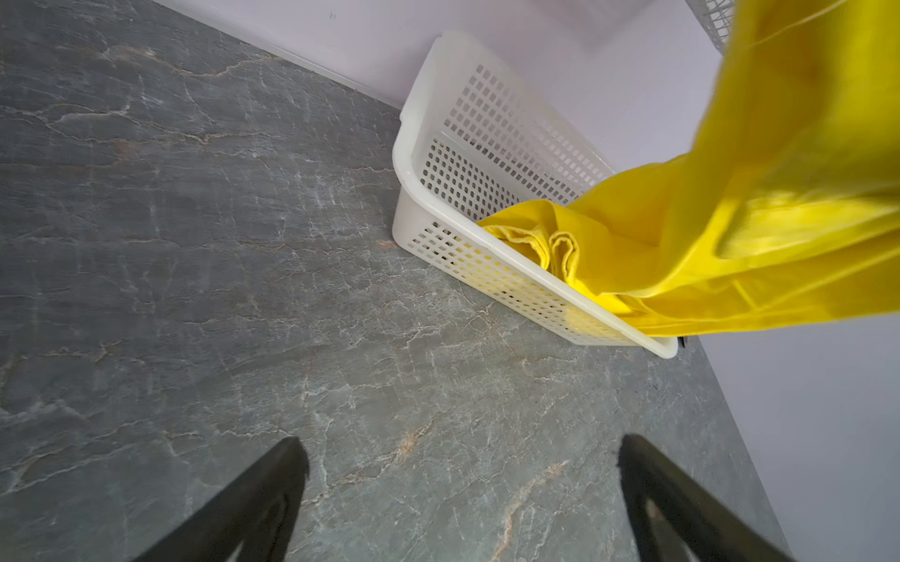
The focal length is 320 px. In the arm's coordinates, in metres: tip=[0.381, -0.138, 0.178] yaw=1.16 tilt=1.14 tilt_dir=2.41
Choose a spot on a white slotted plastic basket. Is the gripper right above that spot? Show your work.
White slotted plastic basket: pixel (489, 151)
Going straight down, the gripper lands at: (318, 477)
Gap right in the picture ≈ 0.141 m
Gap up in the picture ≈ 0.368 m
Picture right, in the arm's axes = (cos(yaw), sin(yaw)) = (cos(1.16), sin(1.16)) = (0.399, 0.917)
Picture up, in the arm's axes = (-sin(yaw), cos(yaw)) = (-0.917, 0.399)
Move = gap right × picture right + gap up × picture up = 0.141 × (0.399, 0.917) + 0.368 × (-0.917, 0.399) = (-0.281, 0.276) m
Goal = tip + move = (0.381, -0.138) + (-0.281, 0.276) = (0.100, 0.138) m
Distance to move = √((-0.281)² + 0.276²) = 0.394 m
Lined up (within 0.02 m)? 0.394 ≥ 0.02, so no
